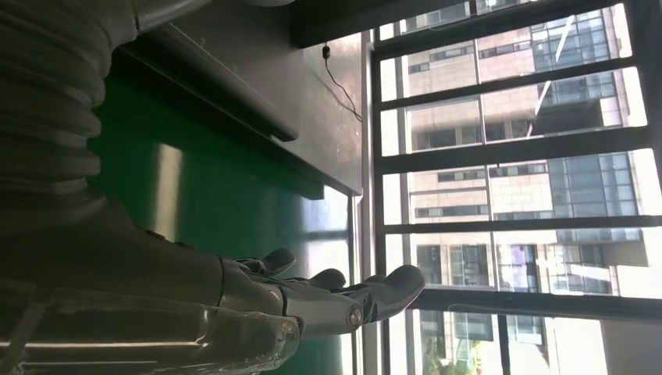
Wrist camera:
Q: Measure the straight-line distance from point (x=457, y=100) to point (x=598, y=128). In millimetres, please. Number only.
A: 878
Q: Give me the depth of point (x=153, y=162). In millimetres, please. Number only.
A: 298
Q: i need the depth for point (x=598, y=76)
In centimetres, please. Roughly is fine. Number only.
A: 206
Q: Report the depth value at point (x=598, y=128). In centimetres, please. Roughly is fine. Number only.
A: 200
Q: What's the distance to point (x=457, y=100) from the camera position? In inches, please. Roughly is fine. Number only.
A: 98
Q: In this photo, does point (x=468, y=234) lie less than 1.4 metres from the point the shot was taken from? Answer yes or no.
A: No.
